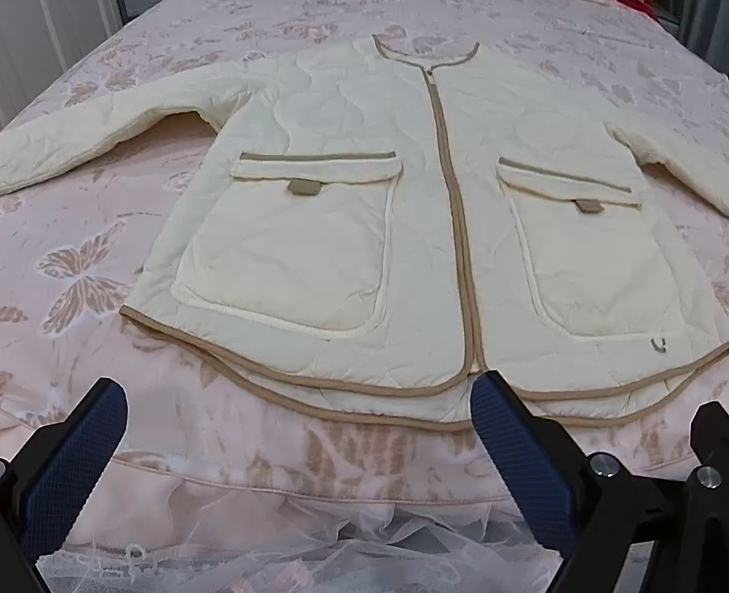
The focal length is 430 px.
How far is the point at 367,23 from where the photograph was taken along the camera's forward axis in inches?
28.89

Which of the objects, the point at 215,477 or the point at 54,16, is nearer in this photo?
the point at 215,477

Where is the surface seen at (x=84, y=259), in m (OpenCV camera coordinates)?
(-0.250, -0.029, 0.329)

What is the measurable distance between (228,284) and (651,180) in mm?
518

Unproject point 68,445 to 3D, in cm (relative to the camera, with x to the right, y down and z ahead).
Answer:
(-6.0, 3.3, 7.1)

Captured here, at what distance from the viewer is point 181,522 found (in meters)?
0.214

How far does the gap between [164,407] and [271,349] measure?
0.273ft

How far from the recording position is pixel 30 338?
26.8 centimetres

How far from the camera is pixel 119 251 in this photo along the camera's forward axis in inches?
13.33

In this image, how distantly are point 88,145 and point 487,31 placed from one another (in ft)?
2.513

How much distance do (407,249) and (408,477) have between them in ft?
0.546

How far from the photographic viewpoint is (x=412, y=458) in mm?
261

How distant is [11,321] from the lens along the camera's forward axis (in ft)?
0.902

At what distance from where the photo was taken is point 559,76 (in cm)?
62.8

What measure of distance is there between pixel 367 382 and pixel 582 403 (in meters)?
0.150

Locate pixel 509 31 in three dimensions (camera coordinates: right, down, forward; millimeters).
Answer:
(334, -548, 760)

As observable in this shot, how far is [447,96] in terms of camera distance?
0.503 meters

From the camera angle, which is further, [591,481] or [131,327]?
[131,327]

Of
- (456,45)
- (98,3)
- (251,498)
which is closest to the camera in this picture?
(251,498)

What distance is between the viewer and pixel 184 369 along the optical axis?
0.903ft

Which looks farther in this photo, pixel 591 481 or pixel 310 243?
pixel 310 243

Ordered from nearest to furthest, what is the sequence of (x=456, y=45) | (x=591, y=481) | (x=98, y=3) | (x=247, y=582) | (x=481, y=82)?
1. (x=591, y=481)
2. (x=247, y=582)
3. (x=481, y=82)
4. (x=456, y=45)
5. (x=98, y=3)

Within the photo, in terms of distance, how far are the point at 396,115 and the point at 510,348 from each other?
308mm
